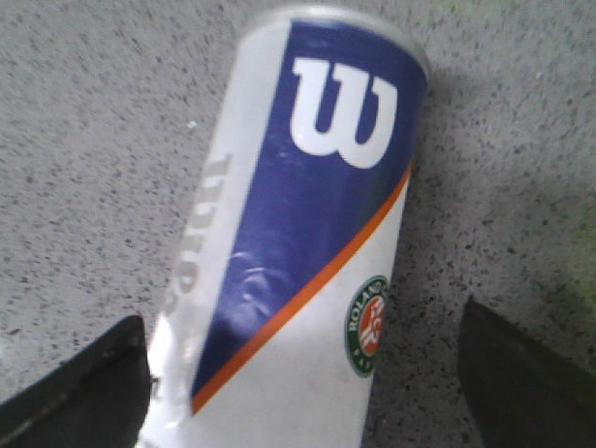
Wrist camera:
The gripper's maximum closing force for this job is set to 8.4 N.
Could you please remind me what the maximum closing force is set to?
The maximum closing force is set to 8.4 N.
how much further back is the point at [278, 297] compared to the point at [511, 349]
A rough figure will do. Say it as you would aloud.
forty millimetres
Roughly how far is the point at [480, 174] from the tennis can at [298, 244] in the actual scene? A rough figure will do. Say it as you would aloud.
one hundred three millimetres
290 millimetres — is the tennis can at [298, 244] closer than that to the camera? Yes or no?
yes
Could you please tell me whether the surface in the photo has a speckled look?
Yes, the grey surface is covered in small speckles.
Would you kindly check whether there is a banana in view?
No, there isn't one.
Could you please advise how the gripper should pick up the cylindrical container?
Please close the jaws gently around its sides, so that it is held securely without being dented.
